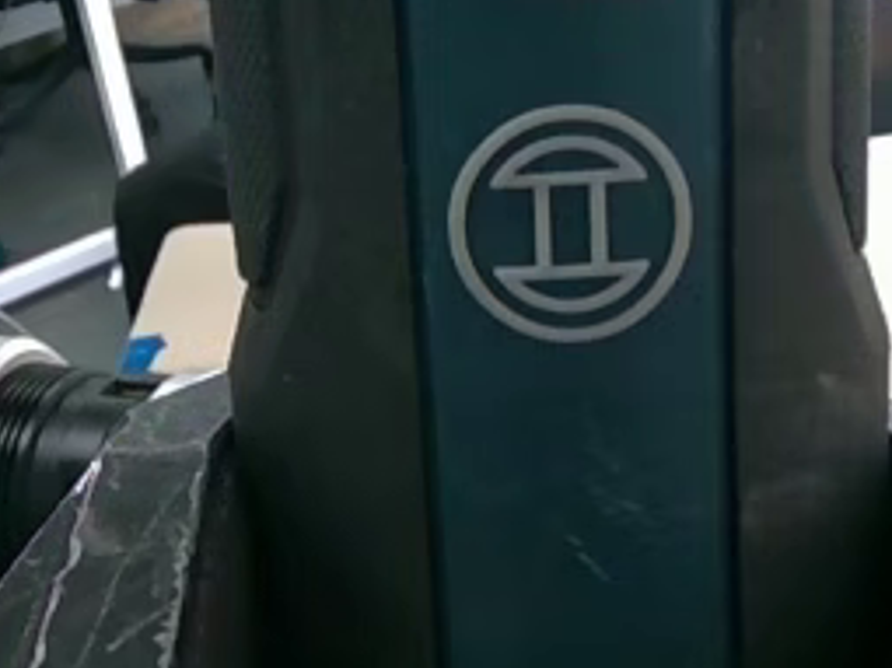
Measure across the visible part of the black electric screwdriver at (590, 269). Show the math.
Real span ≈ 3.2 cm
Edge pixels: (247, 276), (862, 265)
Apparent span = √((862 - 247)² + (276 - 265)²) = 615 px
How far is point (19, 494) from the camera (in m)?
0.285
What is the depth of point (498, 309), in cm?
6.8
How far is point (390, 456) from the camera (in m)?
0.071
